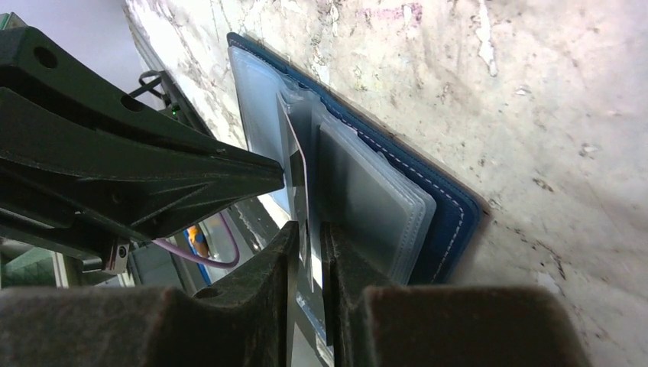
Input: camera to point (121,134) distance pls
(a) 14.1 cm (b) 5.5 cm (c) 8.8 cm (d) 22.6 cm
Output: a
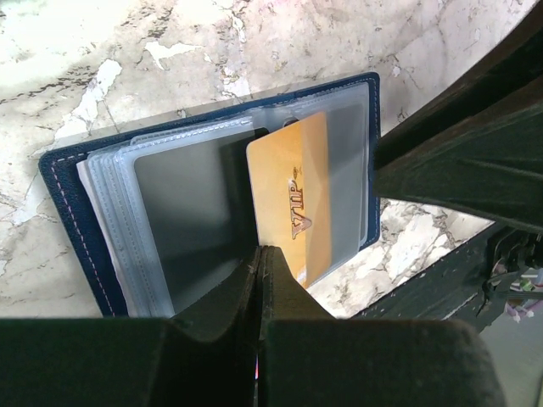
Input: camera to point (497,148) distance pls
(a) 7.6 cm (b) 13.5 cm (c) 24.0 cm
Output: b
